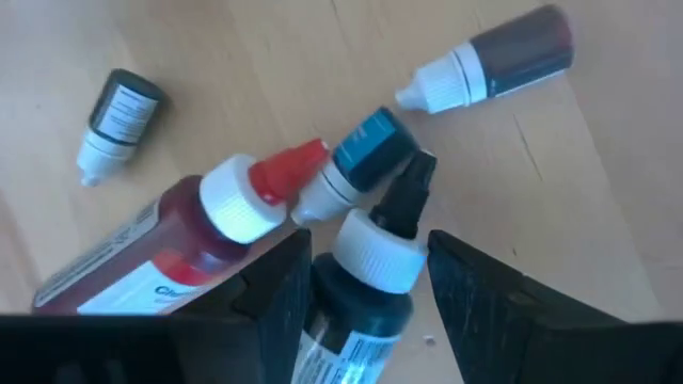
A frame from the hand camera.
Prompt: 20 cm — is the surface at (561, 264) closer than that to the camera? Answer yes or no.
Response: yes

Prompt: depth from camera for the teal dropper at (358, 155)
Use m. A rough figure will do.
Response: Approximately 0.10 m.

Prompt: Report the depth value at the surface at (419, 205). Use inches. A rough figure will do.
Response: Roughly 4 in.

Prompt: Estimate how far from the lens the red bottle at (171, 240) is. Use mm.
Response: The depth is 99 mm.

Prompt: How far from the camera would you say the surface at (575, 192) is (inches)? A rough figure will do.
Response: About 4 in from the camera.

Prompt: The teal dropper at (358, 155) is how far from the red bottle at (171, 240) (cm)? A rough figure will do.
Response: Best guess: 6 cm.

